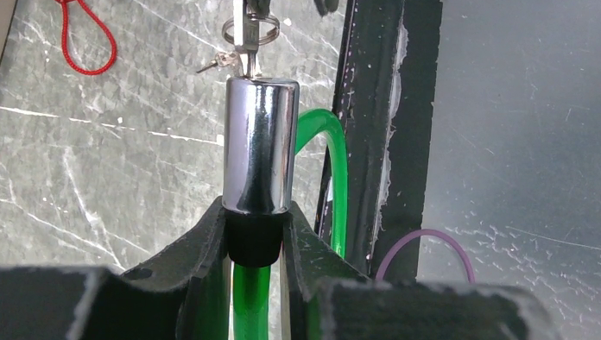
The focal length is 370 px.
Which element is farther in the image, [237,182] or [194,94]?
[194,94]

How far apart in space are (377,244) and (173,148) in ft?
0.887

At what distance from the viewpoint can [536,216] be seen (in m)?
0.477

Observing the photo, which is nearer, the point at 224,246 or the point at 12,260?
the point at 224,246

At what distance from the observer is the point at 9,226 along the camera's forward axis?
41.4cm

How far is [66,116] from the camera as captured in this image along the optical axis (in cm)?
43.5

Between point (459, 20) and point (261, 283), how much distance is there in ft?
1.634

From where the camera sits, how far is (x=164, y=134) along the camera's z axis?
0.445m

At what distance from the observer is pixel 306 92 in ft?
1.538

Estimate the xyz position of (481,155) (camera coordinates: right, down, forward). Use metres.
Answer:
(0.225, -0.018, 0.479)

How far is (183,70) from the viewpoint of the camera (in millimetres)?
456

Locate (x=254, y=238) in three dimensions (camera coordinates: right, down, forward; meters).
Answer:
(-0.014, 0.020, 0.111)

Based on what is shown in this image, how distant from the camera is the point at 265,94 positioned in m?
0.100

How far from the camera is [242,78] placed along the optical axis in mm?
102

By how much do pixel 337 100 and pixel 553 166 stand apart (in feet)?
0.940

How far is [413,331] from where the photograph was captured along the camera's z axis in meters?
0.032

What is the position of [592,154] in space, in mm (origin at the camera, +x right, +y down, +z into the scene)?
(372, -20, 495)

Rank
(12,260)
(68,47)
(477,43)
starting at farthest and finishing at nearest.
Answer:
(477,43) > (68,47) > (12,260)

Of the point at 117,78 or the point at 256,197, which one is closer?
the point at 256,197

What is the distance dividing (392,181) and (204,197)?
22.8cm

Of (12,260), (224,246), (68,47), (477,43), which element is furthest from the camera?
(477,43)

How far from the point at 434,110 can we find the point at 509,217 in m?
0.160

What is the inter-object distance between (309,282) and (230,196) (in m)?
0.047
